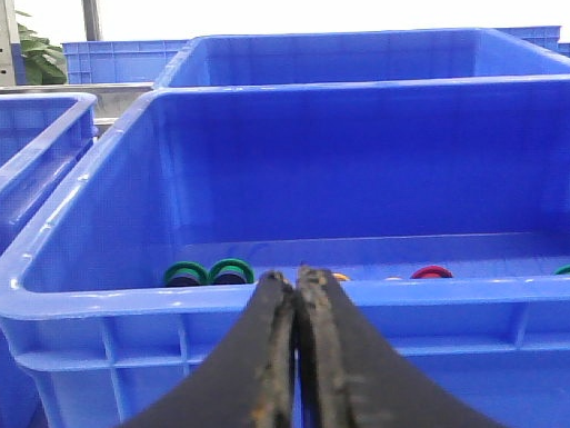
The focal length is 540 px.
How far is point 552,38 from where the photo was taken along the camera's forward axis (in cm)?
150.4

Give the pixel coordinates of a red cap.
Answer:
[431,272]

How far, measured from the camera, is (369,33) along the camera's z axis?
2.549 feet

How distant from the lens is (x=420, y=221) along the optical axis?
54.8 centimetres

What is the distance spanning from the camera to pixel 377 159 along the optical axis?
1.691 feet

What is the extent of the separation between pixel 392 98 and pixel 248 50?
1.187 feet

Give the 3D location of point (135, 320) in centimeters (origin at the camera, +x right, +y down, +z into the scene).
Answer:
(-5.7, 4.1, 21.3)

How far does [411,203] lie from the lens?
0.54 meters

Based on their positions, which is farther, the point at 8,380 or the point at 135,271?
the point at 135,271

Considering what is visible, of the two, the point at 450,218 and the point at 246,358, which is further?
the point at 450,218

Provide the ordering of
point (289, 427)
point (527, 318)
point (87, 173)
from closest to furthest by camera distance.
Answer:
point (289, 427) < point (527, 318) < point (87, 173)

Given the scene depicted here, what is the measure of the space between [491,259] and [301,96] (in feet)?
0.77

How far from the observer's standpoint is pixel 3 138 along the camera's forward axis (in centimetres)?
50.0

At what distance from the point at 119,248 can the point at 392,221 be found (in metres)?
0.28

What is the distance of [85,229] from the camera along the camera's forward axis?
30.5cm

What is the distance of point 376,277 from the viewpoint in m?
0.50

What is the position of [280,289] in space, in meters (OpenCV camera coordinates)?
(-0.001, 0.015, 0.108)

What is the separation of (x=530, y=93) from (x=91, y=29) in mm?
1788
